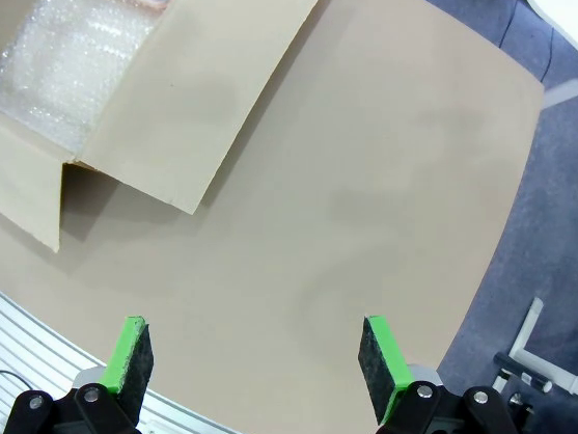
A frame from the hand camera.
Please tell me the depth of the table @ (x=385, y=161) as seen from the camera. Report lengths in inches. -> 16.4 in
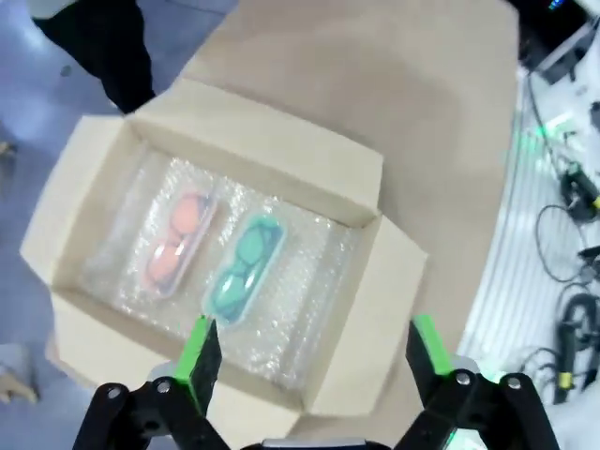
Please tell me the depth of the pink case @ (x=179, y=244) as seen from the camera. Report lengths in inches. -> 18.1 in
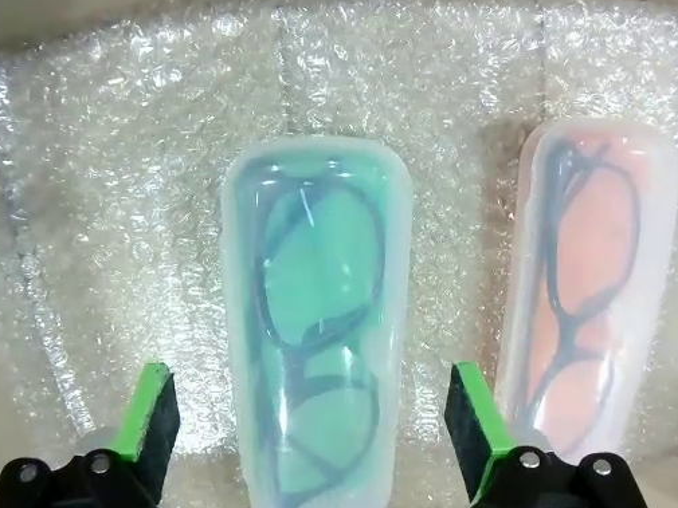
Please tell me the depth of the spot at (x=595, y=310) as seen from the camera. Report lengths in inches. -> 6.5 in
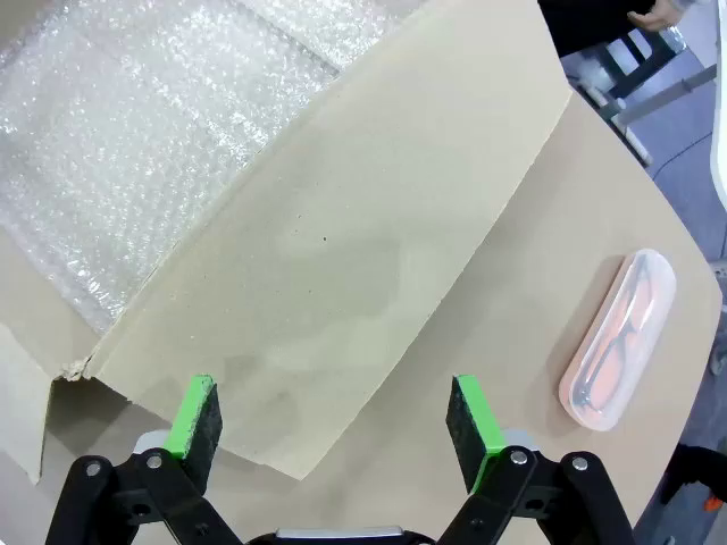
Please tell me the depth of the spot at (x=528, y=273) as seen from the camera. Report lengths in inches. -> 11.2 in
